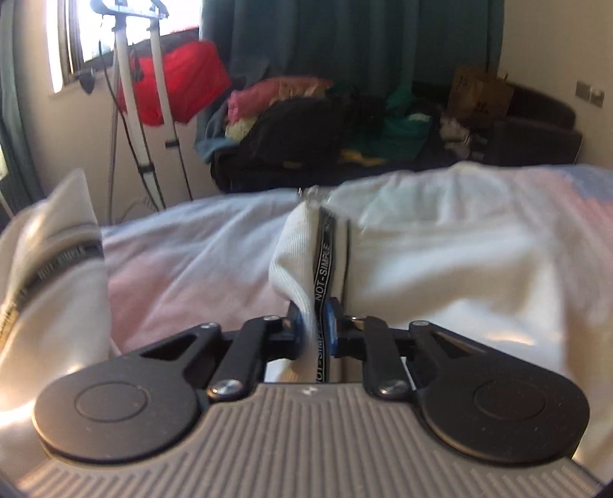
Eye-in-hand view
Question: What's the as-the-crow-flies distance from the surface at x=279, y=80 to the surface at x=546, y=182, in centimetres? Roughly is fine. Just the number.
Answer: 96

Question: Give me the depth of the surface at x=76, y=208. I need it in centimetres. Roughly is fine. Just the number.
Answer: 17

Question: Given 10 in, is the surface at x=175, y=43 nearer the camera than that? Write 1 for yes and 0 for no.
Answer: 0

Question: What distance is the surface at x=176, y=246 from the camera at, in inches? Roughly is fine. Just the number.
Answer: 10

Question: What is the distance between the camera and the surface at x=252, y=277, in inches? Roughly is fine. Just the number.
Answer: 9

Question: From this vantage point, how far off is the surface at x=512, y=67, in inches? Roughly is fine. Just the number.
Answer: 44

